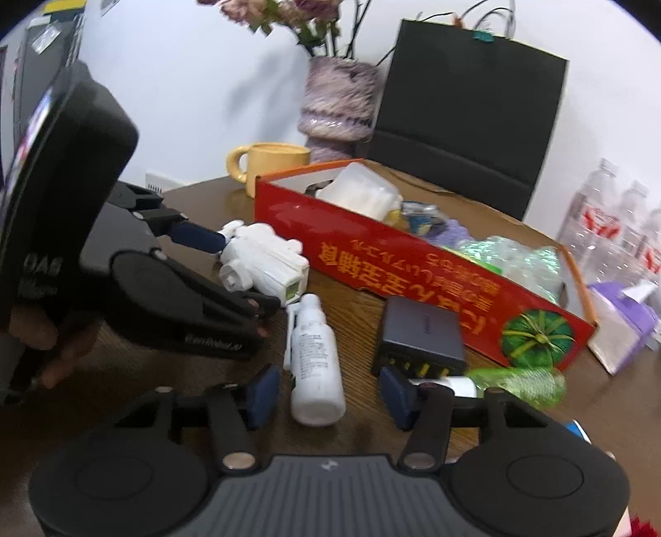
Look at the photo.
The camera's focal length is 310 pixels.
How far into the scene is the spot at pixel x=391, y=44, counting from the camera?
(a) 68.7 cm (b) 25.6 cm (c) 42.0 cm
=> (c) 42.0 cm
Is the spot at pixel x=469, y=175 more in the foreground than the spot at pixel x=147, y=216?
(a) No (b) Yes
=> (a) No
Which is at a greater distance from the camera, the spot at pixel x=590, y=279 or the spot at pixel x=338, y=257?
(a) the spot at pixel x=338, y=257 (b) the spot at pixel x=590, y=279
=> (b) the spot at pixel x=590, y=279
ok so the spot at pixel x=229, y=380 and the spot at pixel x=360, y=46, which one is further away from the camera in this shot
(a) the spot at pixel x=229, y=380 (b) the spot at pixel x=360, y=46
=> (b) the spot at pixel x=360, y=46
